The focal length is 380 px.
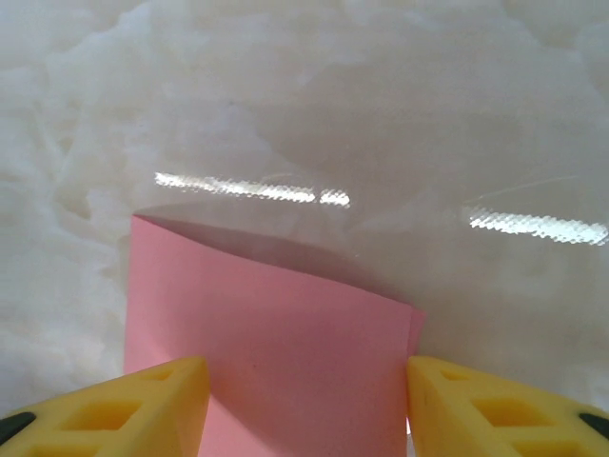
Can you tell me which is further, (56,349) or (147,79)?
(56,349)

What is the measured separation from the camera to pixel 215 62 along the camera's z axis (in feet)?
0.320

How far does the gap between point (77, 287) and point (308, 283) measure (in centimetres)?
7.8

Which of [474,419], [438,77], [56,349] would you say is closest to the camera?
[474,419]

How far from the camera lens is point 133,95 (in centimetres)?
10.4

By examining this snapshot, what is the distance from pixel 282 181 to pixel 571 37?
0.072 metres

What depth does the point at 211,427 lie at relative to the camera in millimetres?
113

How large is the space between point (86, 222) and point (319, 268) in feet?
0.244

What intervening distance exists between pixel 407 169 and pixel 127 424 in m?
0.078

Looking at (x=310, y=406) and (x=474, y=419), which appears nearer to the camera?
(x=474, y=419)

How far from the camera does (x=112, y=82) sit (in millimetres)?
105

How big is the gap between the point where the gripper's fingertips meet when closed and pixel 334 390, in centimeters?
1.3

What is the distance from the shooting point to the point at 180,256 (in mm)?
109

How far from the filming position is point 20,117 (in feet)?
0.374

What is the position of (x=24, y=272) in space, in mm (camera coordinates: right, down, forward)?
(-95, 14, 125)

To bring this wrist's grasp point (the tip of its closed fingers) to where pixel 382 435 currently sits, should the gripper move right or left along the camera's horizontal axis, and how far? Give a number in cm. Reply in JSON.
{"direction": "right", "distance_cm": 2.0}

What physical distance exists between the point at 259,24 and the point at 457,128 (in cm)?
5.5

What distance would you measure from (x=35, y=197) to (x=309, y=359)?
0.327ft

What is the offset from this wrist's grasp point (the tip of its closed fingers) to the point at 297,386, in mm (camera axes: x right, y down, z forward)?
(-3, 7, 10)

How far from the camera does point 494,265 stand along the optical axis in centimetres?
9.1

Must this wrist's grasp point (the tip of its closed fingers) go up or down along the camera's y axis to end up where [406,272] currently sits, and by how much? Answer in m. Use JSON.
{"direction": "up", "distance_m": 0.025}

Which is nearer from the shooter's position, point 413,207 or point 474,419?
point 474,419

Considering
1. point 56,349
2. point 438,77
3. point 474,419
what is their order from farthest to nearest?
point 56,349, point 438,77, point 474,419

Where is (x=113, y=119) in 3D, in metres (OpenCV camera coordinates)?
(-0.055, -0.033, 0.107)

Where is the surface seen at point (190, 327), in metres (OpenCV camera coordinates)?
(-0.034, 0.028, 0.111)

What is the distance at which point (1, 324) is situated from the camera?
0.430 ft

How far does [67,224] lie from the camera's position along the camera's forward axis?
0.384ft
